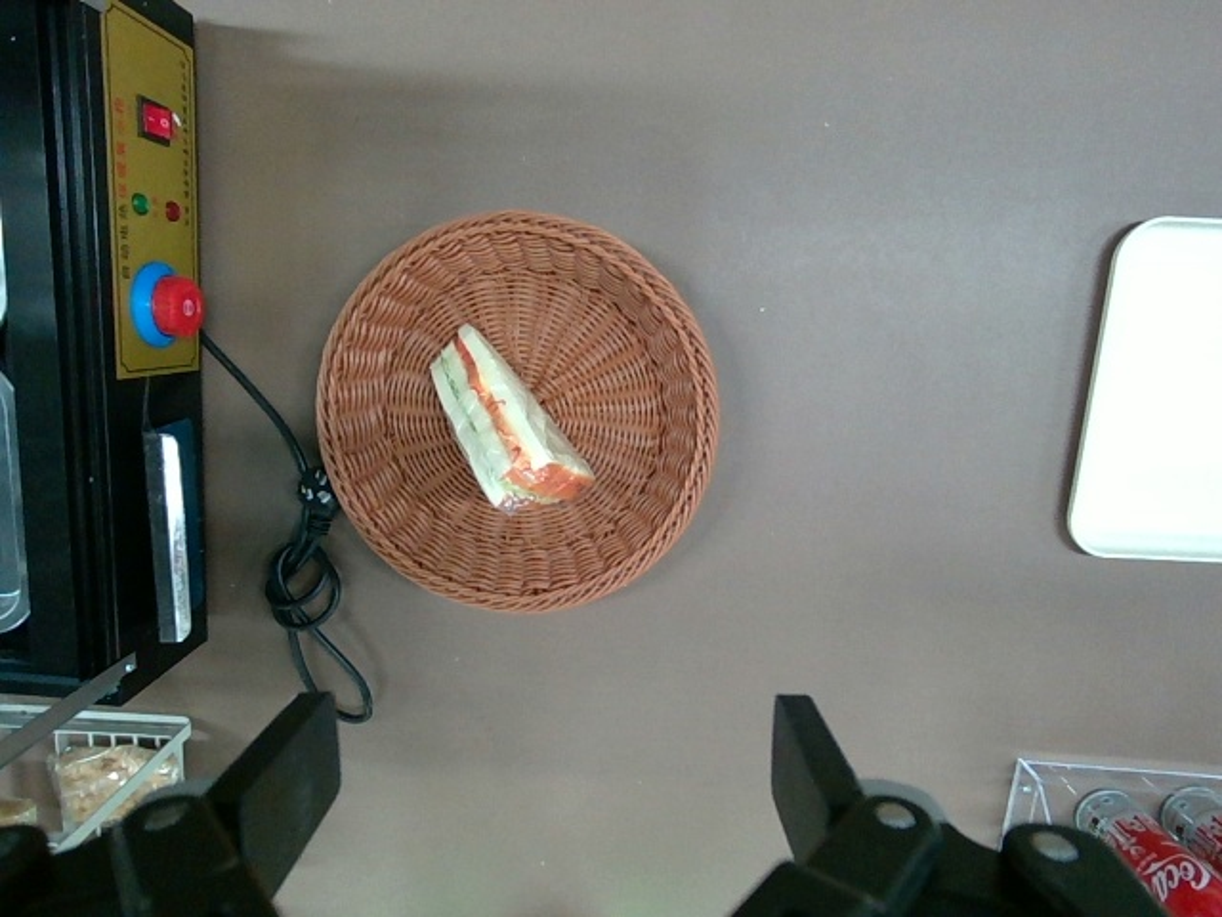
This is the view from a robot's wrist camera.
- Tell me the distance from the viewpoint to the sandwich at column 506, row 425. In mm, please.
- 488 mm
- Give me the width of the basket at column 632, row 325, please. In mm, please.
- 290 mm
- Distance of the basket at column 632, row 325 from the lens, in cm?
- 56.1 cm
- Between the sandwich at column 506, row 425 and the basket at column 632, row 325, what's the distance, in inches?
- 5.4 in
